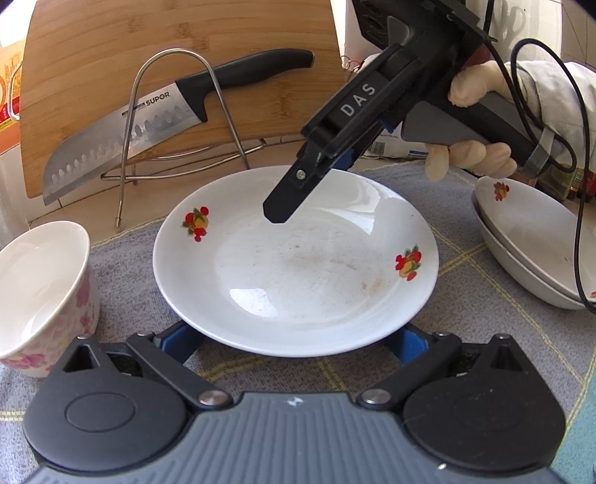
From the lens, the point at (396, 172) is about 0.31 m away.
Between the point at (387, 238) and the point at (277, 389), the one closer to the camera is the point at (277, 389).
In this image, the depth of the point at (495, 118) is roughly 0.14 m.
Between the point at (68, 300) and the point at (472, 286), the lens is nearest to the point at (68, 300).
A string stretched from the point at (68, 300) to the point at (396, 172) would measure 0.34 m.
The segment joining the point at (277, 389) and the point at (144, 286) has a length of 0.12 m.
